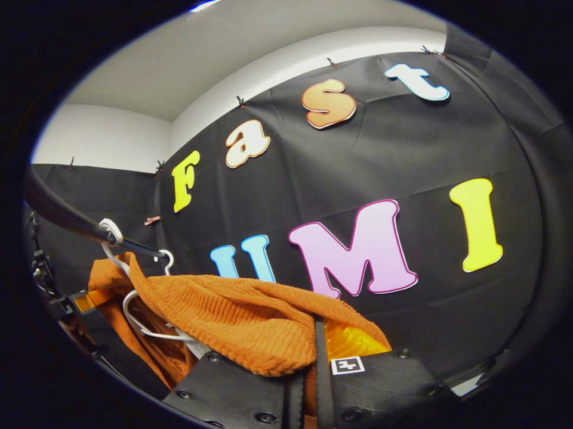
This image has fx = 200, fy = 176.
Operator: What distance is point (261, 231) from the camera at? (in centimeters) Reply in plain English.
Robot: 64.4 cm, roughly.
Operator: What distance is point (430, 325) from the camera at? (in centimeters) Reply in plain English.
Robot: 34.0 cm, roughly.
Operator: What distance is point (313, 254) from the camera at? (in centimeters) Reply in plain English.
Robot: 54.4 cm, roughly.
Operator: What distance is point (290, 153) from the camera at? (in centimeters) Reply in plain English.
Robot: 61.1 cm, roughly.
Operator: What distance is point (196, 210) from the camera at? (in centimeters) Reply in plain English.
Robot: 82.9 cm, roughly.
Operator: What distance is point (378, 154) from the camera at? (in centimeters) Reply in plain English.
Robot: 47.1 cm, roughly.
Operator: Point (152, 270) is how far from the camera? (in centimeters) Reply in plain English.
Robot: It's roughly 85.9 cm from the lens.
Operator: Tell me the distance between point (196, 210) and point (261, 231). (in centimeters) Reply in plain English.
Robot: roughly 39.5 cm
